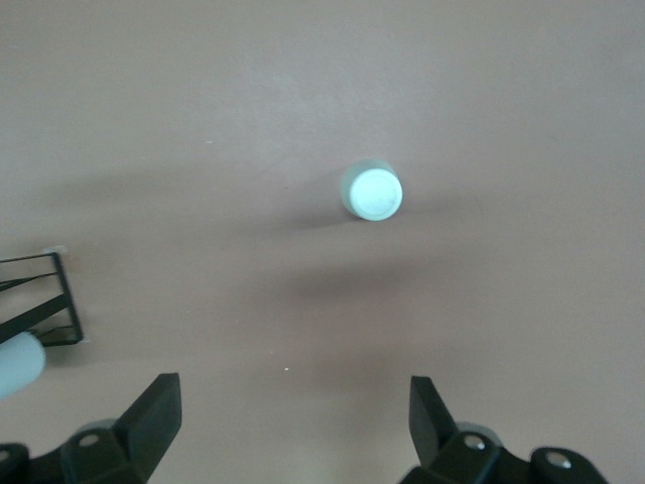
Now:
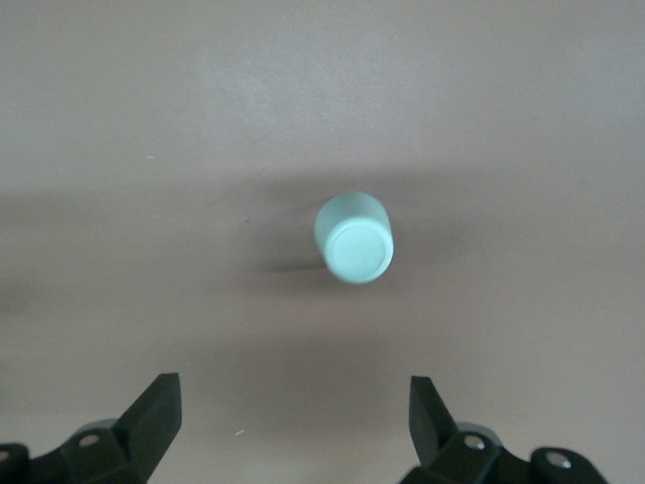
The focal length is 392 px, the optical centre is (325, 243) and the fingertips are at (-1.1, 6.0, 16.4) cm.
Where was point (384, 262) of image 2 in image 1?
[396, 203]
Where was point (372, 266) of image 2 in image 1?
[386, 206]
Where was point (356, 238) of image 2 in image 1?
[373, 183]
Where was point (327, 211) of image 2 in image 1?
[349, 172]
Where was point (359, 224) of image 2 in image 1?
[375, 173]
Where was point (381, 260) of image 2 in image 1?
[393, 201]
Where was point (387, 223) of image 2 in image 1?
[397, 177]
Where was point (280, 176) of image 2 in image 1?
[310, 150]
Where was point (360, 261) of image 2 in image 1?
[377, 201]
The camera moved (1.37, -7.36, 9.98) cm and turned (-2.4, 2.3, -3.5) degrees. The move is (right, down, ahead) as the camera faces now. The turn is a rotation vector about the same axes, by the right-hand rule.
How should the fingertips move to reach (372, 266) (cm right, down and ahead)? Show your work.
Match in image 1: (386, 206)
Lens distortion: small
Without the rotation = (386, 206) rotated by (2.4, -2.3, 3.5) degrees = (373, 193)
Parallax in y = 193 - 266 = -73 px
Pixels from centre = 193 - 243 = -50 px
Depth = (focal length * move down - pixels from centre * move ahead) / parallax = (392 * (-7.36) - (-50) * 9.98) / (-73) = (-2885.12 - (-499)) / (-73) = -2386.12 / (-73) = 32.7 cm
Right of the camera = (x - centre x) * depth / focal length = (372 - 325) * 32.7 / 392 = 3.9 cm
Down from the camera = (y - centre y) * depth / focal length = (266 - 243) * 32.7 / 392 = 1.9 cm
Offset = (right, down, depth) - fingertips = (3.9, 1.9, 32.7) - (-1.1, 6.0, 16.4) = (5.0, -4.1, 16.3) cm
Between the fingers? no
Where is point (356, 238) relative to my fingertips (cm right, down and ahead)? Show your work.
Match in image 1: (373, 183)
Lens distortion: small
Without the rotation = (373, 183) rotated by (2.4, -2.3, 3.5) degrees = (361, 169)
Parallax in y = 169 - 238 = -69 px
Pixels from centre = 169 - 243 = -74 px
Depth = (focal length * move down - pixels from centre * move ahead) / parallax = (392 * (-7.36) - (-74) * 9.98) / (-69) = (-2885.12 - (-738.52)) / (-69) = -2146.6 / (-69) = 31.1 cm
Right of the camera = (x - centre x) * depth / focal length = (356 - 325) * 31.1 / 392 = 2.5 cm
Down from the camera = (y - centre y) * depth / focal length = (238 - 243) * 31.1 / 392 = -0.4 cm
Offset = (right, down, depth) - fingertips = (2.5, -0.4, 31.1) - (-1.1, 6.0, 16.4) = (3.6, -6.4, 14.7) cm
Between the fingers? no
